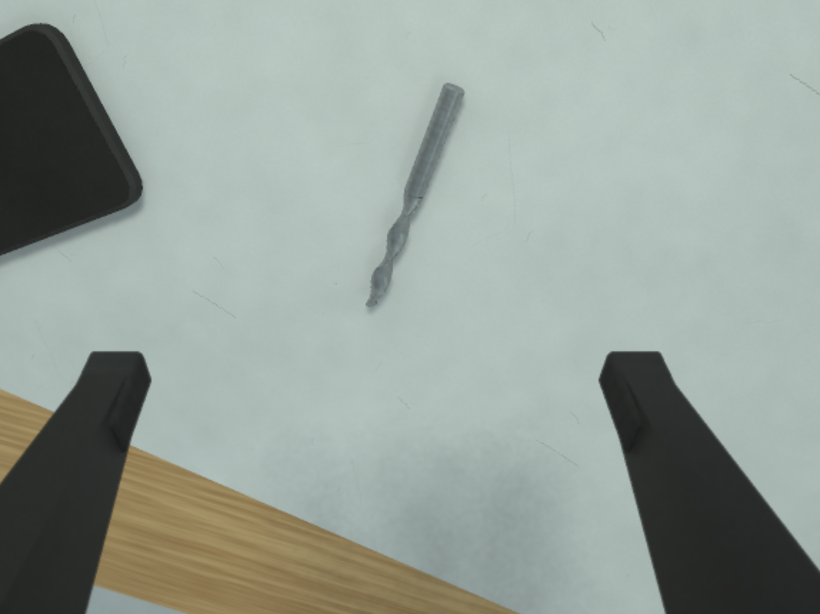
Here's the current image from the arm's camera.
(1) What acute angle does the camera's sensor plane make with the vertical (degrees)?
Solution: 62 deg.
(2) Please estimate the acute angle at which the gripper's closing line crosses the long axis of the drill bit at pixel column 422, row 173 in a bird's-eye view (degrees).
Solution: 71 deg.
